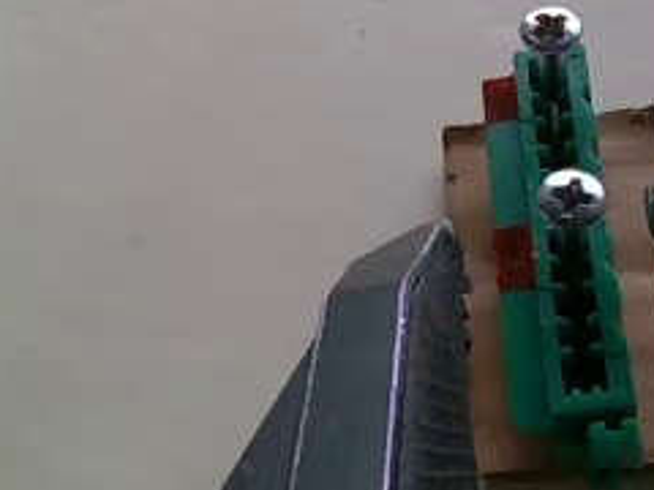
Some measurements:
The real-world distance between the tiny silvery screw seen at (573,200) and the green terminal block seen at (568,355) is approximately 15 millimeters.
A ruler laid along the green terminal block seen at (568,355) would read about 47 millimeters.
